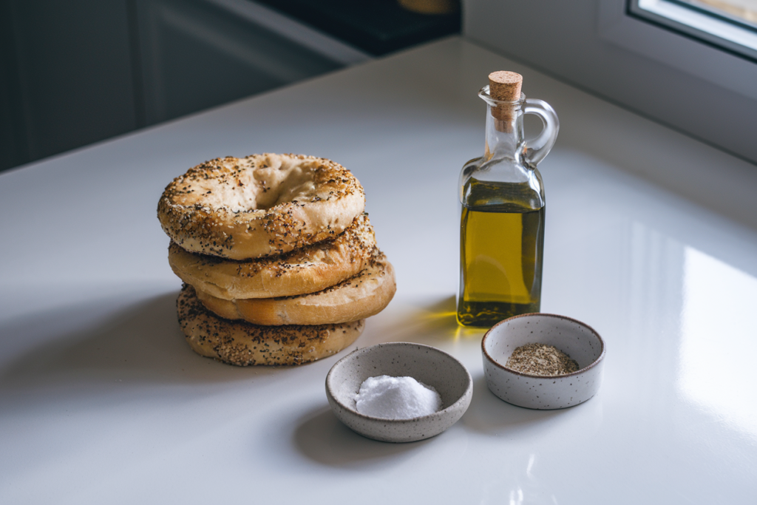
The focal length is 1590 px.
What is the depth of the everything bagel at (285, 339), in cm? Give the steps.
Edges: (176, 301), (357, 338)
Actual span: about 10.3 cm
Span in pixels = sqrt((357 - 176)^2 + (338 - 301)^2) = 185 px
Depth = focal length * actual span / span in pixels = 1590 * 10.3 / 185 = 88.5 cm
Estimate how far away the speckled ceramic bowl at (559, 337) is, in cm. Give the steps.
Edges: (481, 356), (605, 356)
Actual span: about 6.6 cm
Span in pixels = 605 - 481 = 124 px
Depth = focal length * actual span / span in pixels = 1590 * 6.6 / 124 = 84.6 cm
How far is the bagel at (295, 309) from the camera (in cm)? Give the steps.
Edges: (208, 309), (394, 270)
Actual span: about 10.5 cm
Span in pixels = sqrt((394 - 208)^2 + (309 - 270)^2) = 190 px
Depth = focal length * actual span / span in pixels = 1590 * 10.5 / 190 = 87.9 cm
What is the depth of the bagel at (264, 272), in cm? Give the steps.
Edges: (174, 272), (375, 242)
Actual span: about 11.1 cm
Span in pixels = sqrt((375 - 174)^2 + (272 - 242)^2) = 203 px
Depth = focal length * actual span / span in pixels = 1590 * 11.1 / 203 = 86.9 cm
